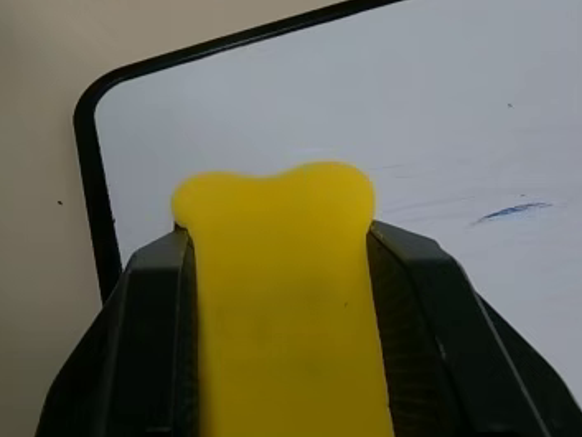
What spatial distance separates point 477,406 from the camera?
0.213 ft

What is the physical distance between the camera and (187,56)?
15.4 cm

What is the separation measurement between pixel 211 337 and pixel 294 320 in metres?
0.012

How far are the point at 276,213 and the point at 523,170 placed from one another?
5.9cm

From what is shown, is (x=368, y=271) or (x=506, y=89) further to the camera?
(x=506, y=89)

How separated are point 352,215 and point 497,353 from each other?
0.036 m

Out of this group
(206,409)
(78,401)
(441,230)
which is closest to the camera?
(78,401)

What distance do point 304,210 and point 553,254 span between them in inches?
2.01

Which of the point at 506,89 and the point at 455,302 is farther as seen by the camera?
the point at 506,89

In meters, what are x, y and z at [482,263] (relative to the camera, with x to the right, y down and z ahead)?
(0.034, 0.008, 0.123)

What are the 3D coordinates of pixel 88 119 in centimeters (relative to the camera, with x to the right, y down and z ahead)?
(-4.7, -2.3, 14.7)

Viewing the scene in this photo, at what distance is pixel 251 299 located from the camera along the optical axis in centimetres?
9.3

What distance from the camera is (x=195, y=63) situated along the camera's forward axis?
0.155 metres

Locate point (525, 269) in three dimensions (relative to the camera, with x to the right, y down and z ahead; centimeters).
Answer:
(4.1, 0.9, 12.2)

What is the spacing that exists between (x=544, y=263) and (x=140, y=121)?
0.088 m

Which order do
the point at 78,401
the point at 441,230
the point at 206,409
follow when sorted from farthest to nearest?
the point at 441,230, the point at 206,409, the point at 78,401

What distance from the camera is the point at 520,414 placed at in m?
0.065

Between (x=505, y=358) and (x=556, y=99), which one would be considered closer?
(x=505, y=358)

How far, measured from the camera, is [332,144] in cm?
13.9

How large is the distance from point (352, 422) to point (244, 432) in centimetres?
1.4

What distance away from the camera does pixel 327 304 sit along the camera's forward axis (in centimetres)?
9.4

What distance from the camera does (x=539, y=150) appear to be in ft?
0.443

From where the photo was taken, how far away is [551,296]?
0.119 metres
